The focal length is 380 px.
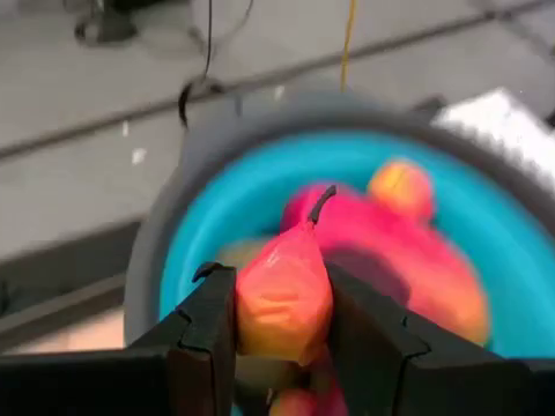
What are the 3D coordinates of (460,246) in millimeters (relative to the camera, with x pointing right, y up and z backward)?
(95, -20, -204)

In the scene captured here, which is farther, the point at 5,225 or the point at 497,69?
the point at 497,69

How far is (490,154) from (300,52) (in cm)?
186.5

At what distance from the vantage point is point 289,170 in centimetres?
19.7

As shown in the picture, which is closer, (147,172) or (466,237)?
(466,237)

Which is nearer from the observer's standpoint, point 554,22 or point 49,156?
point 49,156

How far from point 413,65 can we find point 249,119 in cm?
197.0

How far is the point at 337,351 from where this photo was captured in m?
0.092

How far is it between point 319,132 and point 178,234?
9.1 centimetres

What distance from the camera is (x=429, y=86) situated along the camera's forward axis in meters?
1.829

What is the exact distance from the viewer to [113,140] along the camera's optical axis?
58.54 inches

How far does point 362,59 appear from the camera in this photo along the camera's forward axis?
1903mm

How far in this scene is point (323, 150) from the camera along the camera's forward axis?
0.661 feet

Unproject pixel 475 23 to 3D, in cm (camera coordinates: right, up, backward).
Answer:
(108.4, 101.4, -215.2)

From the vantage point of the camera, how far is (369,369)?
7.5cm

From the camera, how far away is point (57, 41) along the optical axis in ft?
5.910

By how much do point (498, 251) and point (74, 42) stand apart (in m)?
2.151
